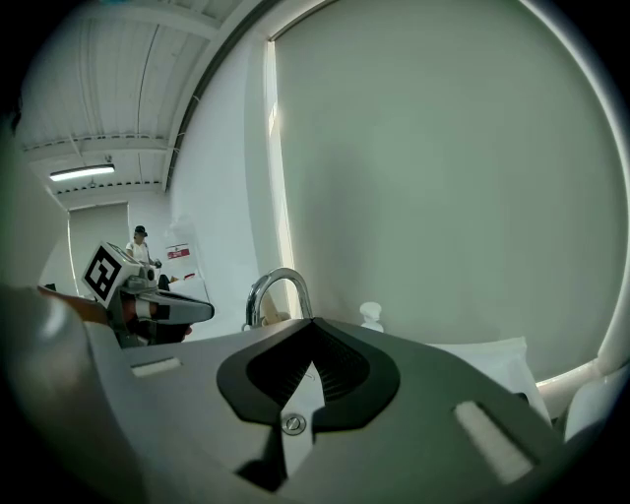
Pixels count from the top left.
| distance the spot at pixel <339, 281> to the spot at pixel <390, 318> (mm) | 211 |
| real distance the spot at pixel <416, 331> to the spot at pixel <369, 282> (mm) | 223 |
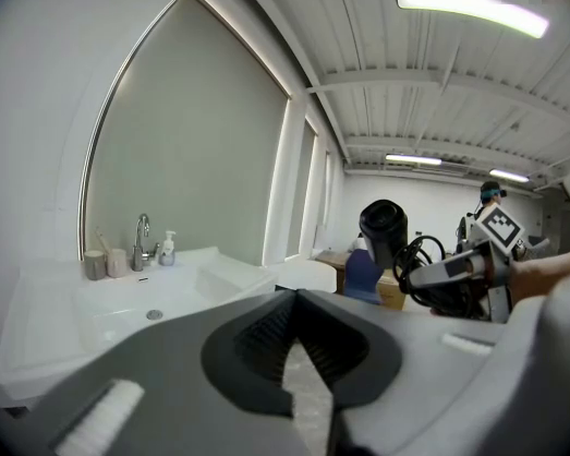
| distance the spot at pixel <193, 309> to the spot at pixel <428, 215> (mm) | 5041 |
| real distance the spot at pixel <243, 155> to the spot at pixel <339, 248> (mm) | 3919 |
